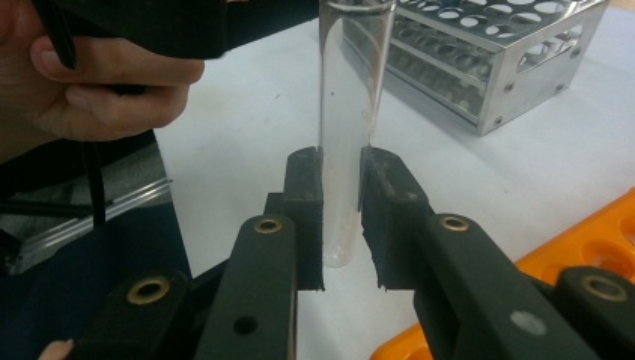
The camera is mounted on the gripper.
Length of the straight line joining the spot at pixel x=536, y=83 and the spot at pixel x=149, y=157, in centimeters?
134.4 cm
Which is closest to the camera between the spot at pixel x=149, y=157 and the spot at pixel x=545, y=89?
the spot at pixel x=545, y=89
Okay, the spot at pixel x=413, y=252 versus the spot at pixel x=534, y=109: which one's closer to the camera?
the spot at pixel x=413, y=252
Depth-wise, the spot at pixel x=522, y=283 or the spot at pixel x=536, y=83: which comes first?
the spot at pixel x=522, y=283
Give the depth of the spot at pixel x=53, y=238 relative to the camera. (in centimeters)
115.3 cm
